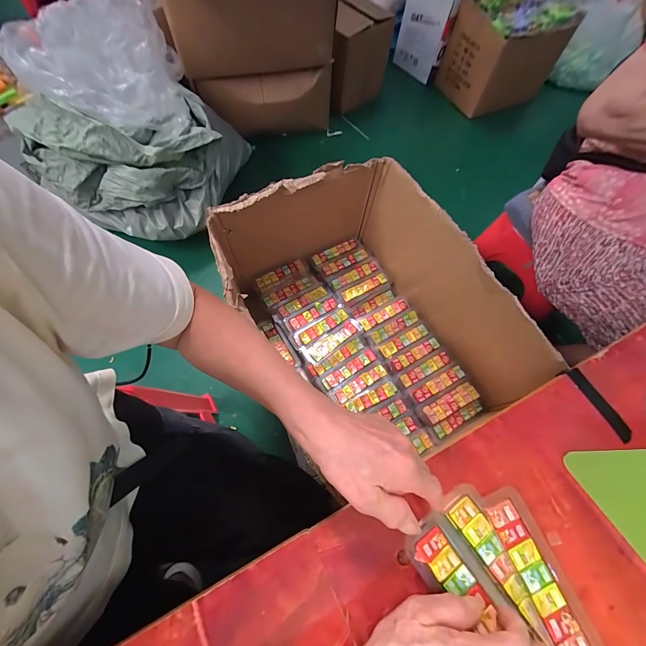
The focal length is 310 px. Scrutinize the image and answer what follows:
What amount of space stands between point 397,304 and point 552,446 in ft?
1.424

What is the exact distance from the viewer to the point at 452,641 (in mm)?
223

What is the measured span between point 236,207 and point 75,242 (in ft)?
1.125

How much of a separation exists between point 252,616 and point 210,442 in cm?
23.6

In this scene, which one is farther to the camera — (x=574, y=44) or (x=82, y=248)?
(x=574, y=44)

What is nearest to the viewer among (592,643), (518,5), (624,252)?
(592,643)

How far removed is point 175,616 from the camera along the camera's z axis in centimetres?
26.8

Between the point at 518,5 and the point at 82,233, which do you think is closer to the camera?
the point at 82,233

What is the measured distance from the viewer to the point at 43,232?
0.188m

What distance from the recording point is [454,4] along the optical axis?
60.99 inches

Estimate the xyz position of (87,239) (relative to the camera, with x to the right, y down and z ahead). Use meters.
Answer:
(-0.167, -0.060, 0.220)

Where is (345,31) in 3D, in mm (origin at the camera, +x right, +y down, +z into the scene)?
(116, -1506, 1597)

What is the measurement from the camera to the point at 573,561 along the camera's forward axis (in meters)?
0.300

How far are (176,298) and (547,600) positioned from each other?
420 millimetres

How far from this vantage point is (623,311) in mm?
652

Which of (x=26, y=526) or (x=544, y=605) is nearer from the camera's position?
(x=26, y=526)

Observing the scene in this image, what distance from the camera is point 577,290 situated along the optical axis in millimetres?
700

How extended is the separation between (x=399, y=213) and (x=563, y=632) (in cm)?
62.8

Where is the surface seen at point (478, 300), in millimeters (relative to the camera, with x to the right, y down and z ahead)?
(281, -40, 559)

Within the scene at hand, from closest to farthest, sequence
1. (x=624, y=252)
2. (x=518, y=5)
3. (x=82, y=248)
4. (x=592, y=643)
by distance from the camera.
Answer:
(x=82, y=248)
(x=592, y=643)
(x=624, y=252)
(x=518, y=5)

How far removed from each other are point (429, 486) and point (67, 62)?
1483mm

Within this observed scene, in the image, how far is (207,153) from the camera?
3.601 ft

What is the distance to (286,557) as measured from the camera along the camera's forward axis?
0.289 m
